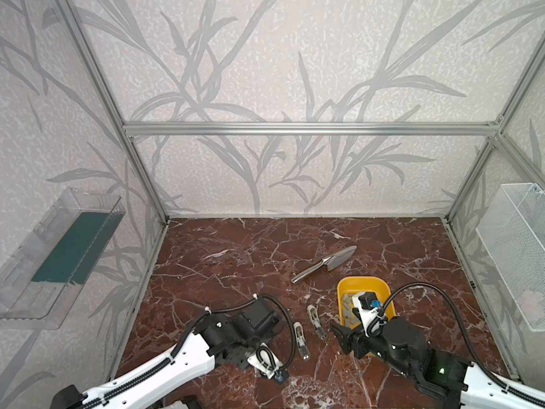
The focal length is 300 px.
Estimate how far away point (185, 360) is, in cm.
48.9
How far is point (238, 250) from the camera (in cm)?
113.2
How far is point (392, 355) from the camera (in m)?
0.58
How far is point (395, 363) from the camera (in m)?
0.61
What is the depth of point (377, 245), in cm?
115.0
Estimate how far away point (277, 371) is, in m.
0.64
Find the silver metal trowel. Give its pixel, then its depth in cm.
(333, 261), 108.6 cm
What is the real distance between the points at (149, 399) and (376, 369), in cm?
61.9
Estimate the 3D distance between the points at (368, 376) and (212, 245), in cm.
70.3
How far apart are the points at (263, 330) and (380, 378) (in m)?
0.44
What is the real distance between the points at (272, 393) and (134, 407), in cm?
44.8
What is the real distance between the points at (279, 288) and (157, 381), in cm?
59.6
